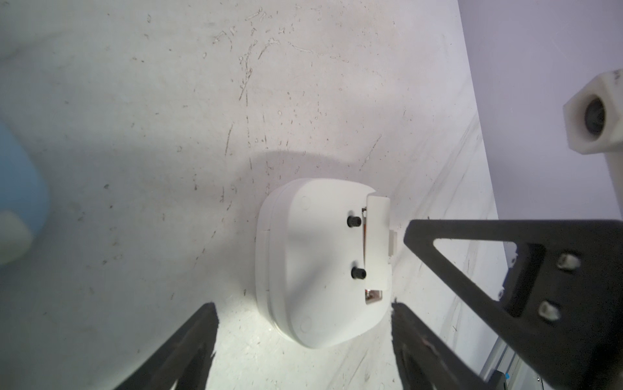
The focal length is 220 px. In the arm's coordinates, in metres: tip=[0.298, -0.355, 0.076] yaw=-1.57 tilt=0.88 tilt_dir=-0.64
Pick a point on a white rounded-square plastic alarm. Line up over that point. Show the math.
White rounded-square plastic alarm: at (325, 240)
Where the gripper would land: (286, 306)
Offset right in the image ≈ 0.023 m
Offset up in the image ≈ 0.030 m
Image right, in the arm's axes = (cos(yaw), sin(yaw)) = (cos(-1.57), sin(-1.57)) = (0.001, -1.000)
Image up, in the arm's axes = (-sin(yaw), cos(yaw)) = (1.000, 0.001)
Move = offset right · image right + offset up · image up = 0.023 · (0.001, -1.000) + 0.030 · (1.000, 0.001) = (0.030, -0.023) m
New position = tip + move = (0.298, -0.355) + (0.030, -0.023) = (0.328, -0.378) m
Length of the move = √(0.030² + (-0.023)²) = 0.038 m
Lined up before the move (within 0.02 m)? 0.038 ≥ 0.02, so no
